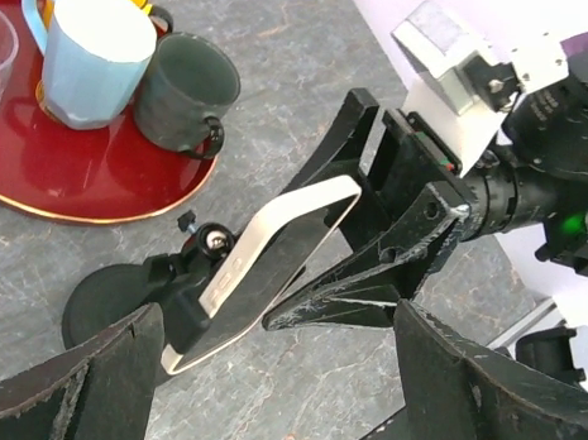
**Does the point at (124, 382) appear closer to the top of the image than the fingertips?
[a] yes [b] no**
[b] no

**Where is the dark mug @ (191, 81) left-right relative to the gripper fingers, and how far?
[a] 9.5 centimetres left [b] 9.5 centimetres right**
[a] 9.5 centimetres left

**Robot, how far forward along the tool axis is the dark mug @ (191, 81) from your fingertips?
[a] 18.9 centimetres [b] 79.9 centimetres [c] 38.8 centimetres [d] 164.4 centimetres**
[c] 38.8 centimetres

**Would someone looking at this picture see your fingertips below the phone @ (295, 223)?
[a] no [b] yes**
[b] yes

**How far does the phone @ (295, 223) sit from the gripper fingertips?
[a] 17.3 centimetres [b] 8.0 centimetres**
[b] 8.0 centimetres

